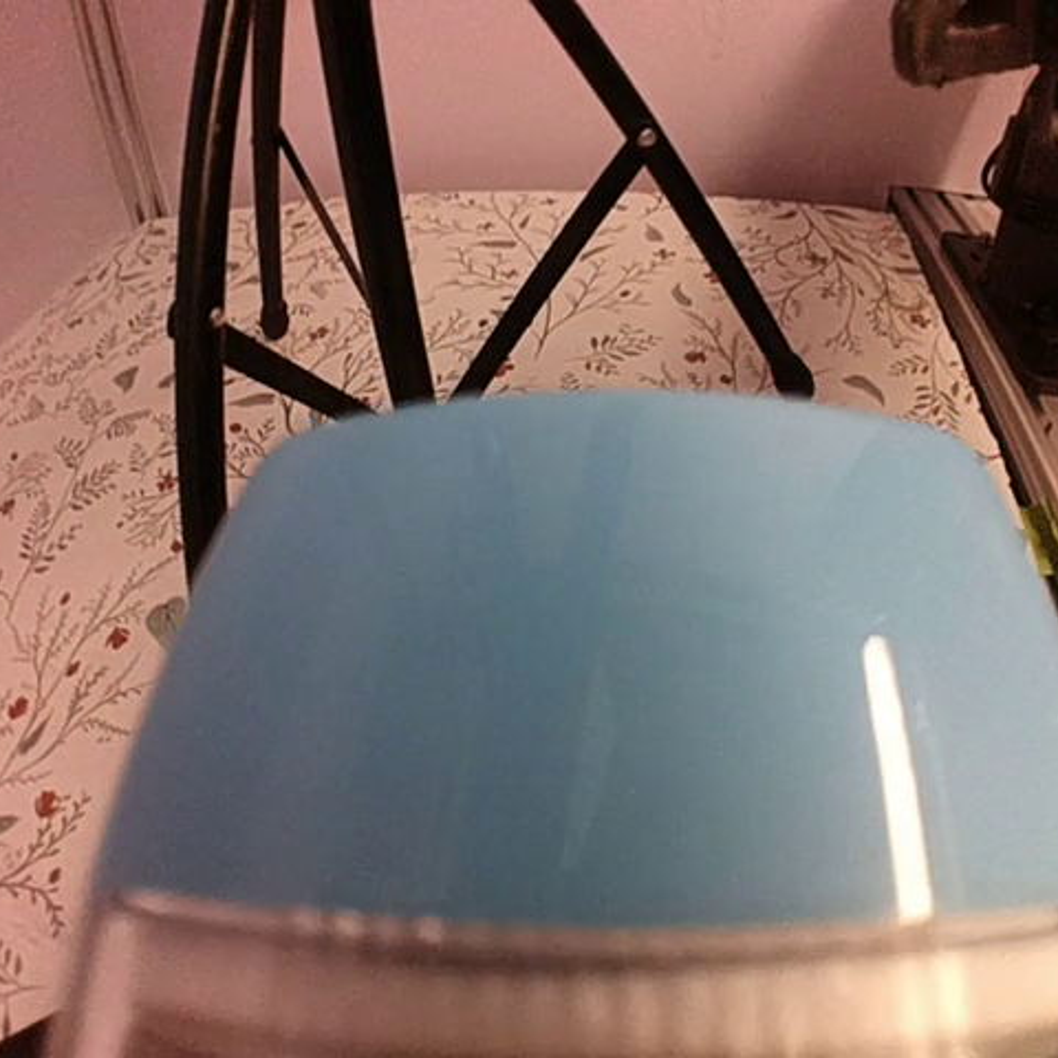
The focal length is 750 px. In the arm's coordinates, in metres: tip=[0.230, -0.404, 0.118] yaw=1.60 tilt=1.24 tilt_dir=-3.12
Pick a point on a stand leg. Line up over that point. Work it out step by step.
Stand leg: pixel (342, 54)
Where the gripper would land: (632, 1011)
Error right in the image ~ -0.089 m
Error up in the image ~ 0.211 m
Image right, in the arm's axes = (cos(yaw), sin(yaw)) = (cos(1.60), sin(1.60)) = (-0.029, 1.000)
Image up, in the arm's axes = (-sin(yaw), cos(yaw)) = (-1.000, -0.029)
Move = error right * image right + error up * image up = -0.089 * (-0.029, 1.000) + 0.211 * (-1.000, -0.029) = (-0.208, -0.095) m
Target = tip + move = (0.230, -0.404) + (-0.208, -0.095) = (0.022, -0.499) m
Distance to move = sqrt((-0.208)**2 + (-0.095)**2) = 0.229 m
Lined up already (within 0.02 m)? 0.229 >= 0.02, so no
